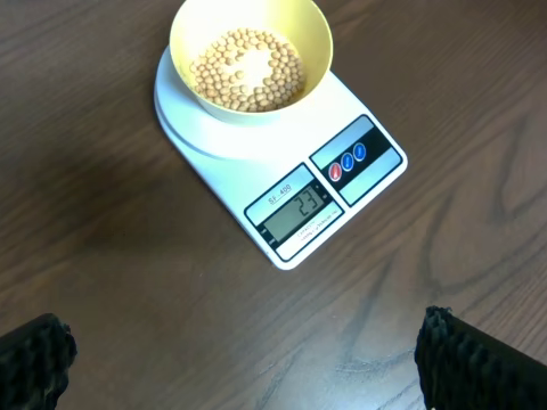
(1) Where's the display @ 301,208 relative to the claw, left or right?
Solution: Right
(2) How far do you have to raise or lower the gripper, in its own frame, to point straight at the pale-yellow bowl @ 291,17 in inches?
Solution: 3.1 in up
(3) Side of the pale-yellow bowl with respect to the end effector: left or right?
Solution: Right
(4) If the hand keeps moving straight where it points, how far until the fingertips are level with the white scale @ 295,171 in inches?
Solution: Approx. 8.7 in
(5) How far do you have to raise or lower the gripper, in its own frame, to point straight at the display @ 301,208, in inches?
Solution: 2.5 in down
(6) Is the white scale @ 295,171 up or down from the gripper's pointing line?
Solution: Down
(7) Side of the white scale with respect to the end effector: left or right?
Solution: Right
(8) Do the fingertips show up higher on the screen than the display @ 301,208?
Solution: No
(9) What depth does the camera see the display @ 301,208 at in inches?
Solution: Approx. 12.0 in
